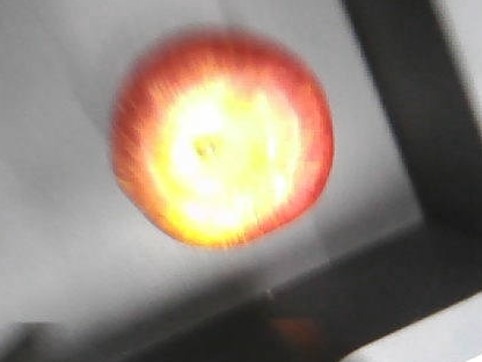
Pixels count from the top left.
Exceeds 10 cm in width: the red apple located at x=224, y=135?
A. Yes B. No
B
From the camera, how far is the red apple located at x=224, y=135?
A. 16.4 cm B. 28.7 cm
A
